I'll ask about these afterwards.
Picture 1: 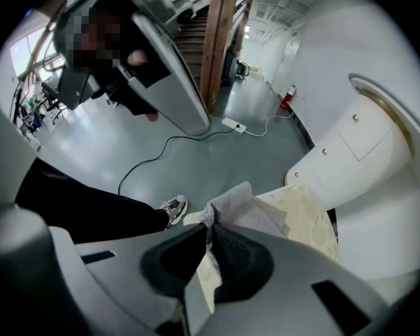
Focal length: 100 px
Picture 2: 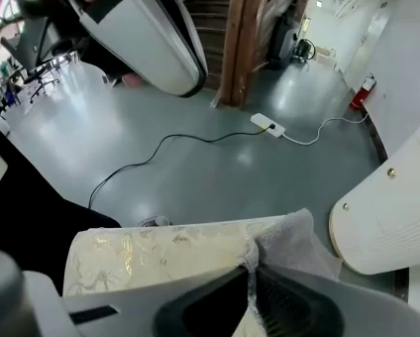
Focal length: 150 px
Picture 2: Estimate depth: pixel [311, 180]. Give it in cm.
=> about 65.6 centimetres
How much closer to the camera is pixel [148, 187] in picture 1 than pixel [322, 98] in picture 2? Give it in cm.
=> 77.5 centimetres
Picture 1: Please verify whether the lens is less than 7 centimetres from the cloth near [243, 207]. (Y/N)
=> N
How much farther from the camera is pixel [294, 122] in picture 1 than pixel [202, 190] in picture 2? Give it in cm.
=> 67.3 centimetres
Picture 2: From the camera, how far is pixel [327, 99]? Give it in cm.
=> about 132.7 centimetres
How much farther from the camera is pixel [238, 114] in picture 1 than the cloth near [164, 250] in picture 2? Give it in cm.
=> 98.7 centimetres
